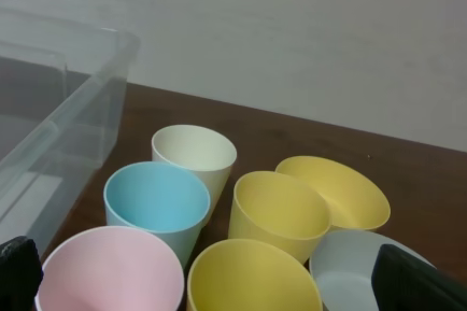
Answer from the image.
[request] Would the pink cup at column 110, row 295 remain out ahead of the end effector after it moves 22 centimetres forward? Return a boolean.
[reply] False
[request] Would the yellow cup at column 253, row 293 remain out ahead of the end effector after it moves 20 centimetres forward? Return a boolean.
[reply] False
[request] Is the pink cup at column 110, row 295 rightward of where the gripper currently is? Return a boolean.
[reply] False
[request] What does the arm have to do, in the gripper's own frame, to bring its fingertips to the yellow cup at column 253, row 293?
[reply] Right 1.4 inches, down 4.8 inches and forward 4.1 inches.
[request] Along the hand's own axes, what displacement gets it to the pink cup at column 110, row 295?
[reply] Left 2.5 inches, down 4.9 inches and forward 4.0 inches.
